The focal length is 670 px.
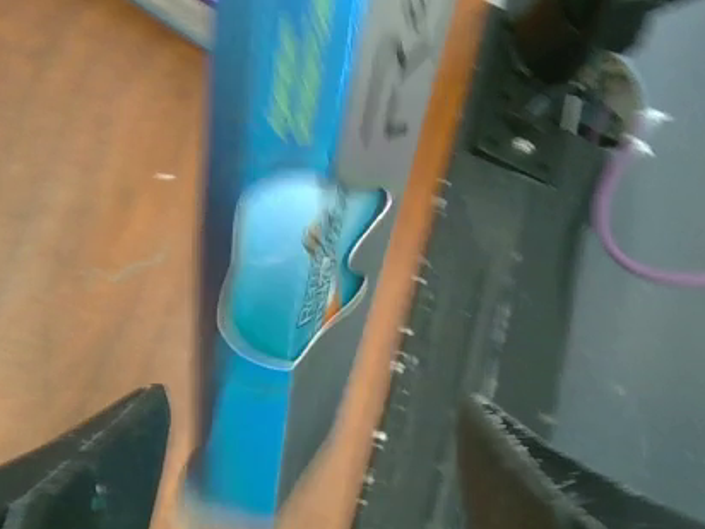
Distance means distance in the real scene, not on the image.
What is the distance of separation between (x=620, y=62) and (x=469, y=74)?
140 mm

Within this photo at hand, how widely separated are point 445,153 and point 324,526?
9.83 inches

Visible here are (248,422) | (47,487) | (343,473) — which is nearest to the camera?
(47,487)

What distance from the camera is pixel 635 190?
503 mm

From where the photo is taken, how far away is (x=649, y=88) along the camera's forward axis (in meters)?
0.541

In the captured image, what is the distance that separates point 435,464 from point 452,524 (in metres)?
0.035

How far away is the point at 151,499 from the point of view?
0.131 m

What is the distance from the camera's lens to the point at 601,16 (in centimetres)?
39.4

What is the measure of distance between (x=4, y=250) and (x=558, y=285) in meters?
0.337

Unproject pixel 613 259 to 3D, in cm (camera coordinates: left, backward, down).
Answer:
(-18.5, -47.4, -0.3)

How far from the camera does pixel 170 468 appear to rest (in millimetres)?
334

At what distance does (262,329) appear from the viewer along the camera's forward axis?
0.481ft

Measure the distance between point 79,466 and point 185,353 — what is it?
265 mm

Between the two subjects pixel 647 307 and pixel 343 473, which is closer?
pixel 343 473

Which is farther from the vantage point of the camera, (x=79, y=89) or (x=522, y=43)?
(x=522, y=43)

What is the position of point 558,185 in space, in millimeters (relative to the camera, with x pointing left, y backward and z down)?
(-146, -476, -55)

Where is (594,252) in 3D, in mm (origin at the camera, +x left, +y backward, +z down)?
(-170, -471, -8)

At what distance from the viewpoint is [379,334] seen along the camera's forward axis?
0.397m

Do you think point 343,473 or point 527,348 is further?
point 527,348

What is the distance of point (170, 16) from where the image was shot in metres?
0.390

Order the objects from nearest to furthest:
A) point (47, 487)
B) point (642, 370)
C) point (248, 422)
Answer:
1. point (47, 487)
2. point (248, 422)
3. point (642, 370)

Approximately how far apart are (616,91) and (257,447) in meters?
0.462

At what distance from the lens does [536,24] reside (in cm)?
45.7
